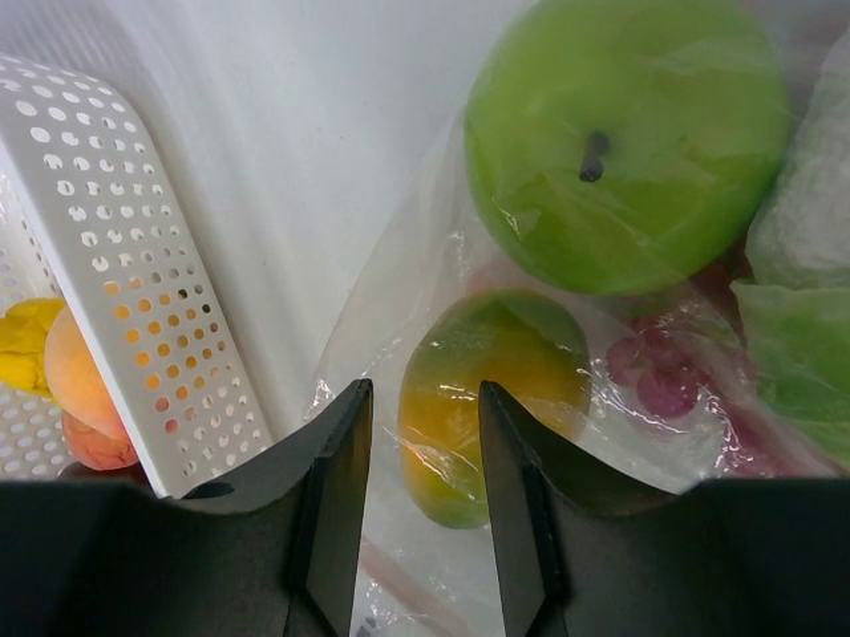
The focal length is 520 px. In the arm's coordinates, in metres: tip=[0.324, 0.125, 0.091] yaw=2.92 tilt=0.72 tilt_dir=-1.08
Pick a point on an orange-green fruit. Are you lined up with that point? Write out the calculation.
Orange-green fruit: at (514, 339)
Where the gripper would land, going straight down: (456, 366)
Offset right in the picture ≈ 0.015 m
Offset up in the picture ≈ 0.010 m
Picture right, in the arm's axes = (cos(yaw), sin(yaw)) = (cos(2.92), sin(2.92)) = (-0.976, 0.220)
Picture up, in the arm's axes = (-sin(yaw), cos(yaw)) = (-0.220, -0.976)
Move = offset right × picture right + offset up × picture up = 0.015 × (-0.976, 0.220) + 0.010 × (-0.220, -0.976) = (-0.017, -0.006) m
Target = tip + move = (0.324, 0.125) + (-0.017, -0.006) = (0.307, 0.119) m
Length of the move = √((-0.017)² + (-0.006)²) = 0.018 m
Lined up (within 0.02 m)? 0.018 < 0.02, so yes
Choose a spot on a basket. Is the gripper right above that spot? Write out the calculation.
Basket: at (93, 224)
Where the gripper would land, going straight down: (456, 366)
Offset right in the picture ≈ -0.176 m
Offset up in the picture ≈ 0.034 m
Picture right, in the arm's axes = (cos(yaw), sin(yaw)) = (cos(2.92), sin(2.92)) = (-0.976, 0.220)
Picture up, in the arm's axes = (-sin(yaw), cos(yaw)) = (-0.220, -0.976)
Move = offset right × picture right + offset up × picture up = -0.176 × (-0.976, 0.220) + 0.034 × (-0.220, -0.976) = (0.164, -0.072) m
Target = tip + move = (0.324, 0.125) + (0.164, -0.072) = (0.488, 0.053) m
Length of the move = √(0.164² + (-0.072)²) = 0.179 m
Lined up (within 0.02 m)? 0.179 ≥ 0.02, so no
